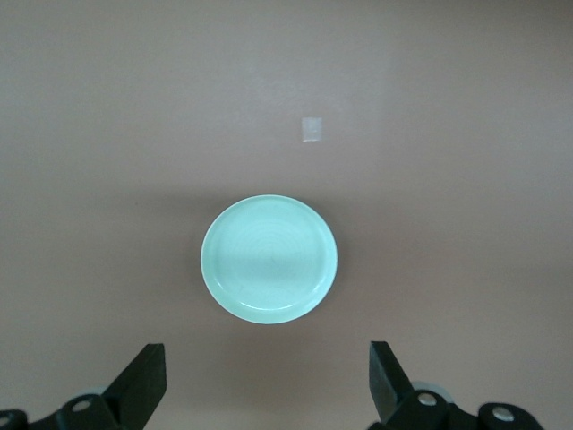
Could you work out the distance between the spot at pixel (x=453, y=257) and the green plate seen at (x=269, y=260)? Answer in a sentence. It's about 265 mm.
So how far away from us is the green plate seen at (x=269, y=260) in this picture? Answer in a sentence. Its depth is about 485 mm.
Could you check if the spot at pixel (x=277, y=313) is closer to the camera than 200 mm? no
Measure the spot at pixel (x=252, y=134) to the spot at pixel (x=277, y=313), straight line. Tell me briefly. 250 mm or so.
